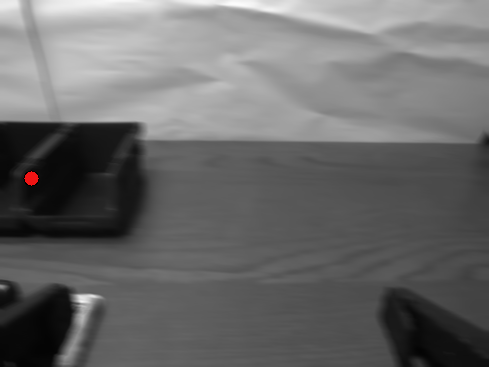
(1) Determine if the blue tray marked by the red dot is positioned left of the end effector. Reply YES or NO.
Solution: YES
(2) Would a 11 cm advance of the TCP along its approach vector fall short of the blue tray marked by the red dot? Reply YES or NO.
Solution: YES
